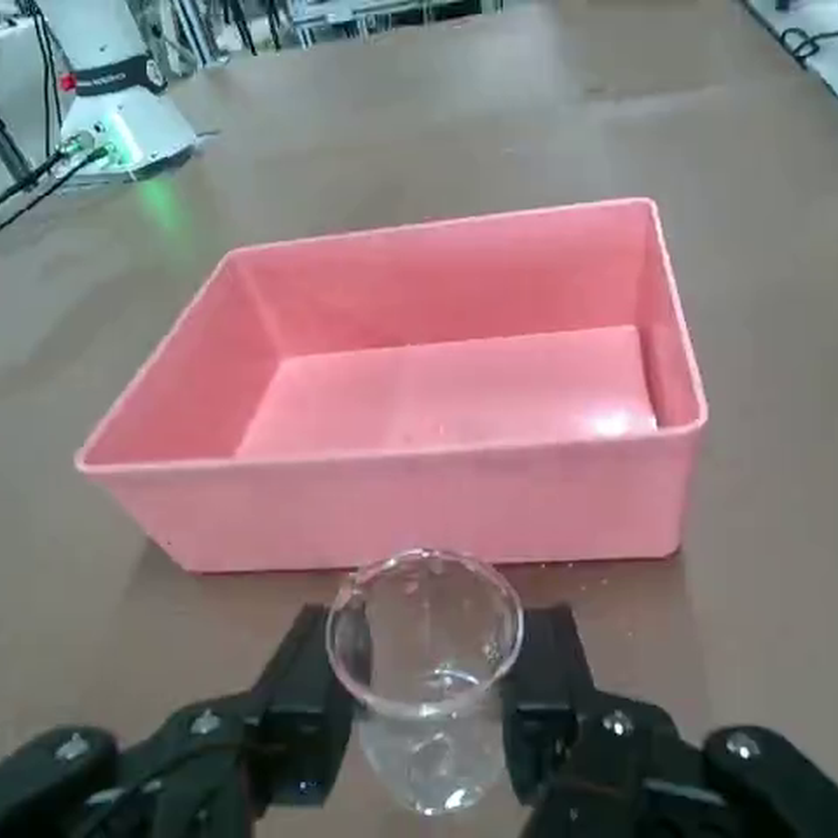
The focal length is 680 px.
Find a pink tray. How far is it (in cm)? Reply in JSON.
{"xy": [440, 496], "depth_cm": 33.7}
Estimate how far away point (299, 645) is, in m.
0.129
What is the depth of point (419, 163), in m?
0.880
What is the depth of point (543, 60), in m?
1.164
